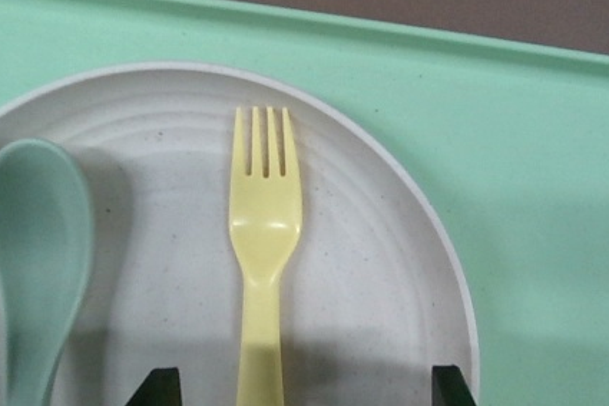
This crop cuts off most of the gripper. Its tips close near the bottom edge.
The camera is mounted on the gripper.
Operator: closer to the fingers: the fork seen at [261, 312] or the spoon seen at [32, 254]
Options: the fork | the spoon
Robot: the fork
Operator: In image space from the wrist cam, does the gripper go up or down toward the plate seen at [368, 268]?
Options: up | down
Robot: up
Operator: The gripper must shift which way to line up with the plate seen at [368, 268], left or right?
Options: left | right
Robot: right
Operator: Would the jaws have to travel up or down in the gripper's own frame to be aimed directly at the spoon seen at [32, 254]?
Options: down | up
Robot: up
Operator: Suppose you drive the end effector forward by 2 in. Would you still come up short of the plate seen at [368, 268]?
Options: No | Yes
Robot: No
